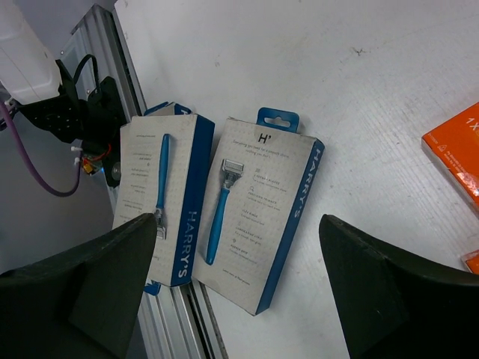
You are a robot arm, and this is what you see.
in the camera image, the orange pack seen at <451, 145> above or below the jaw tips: Above
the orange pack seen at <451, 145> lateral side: Right
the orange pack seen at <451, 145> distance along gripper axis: 0.092 metres
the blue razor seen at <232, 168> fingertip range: 0.182 metres
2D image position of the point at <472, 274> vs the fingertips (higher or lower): Lower
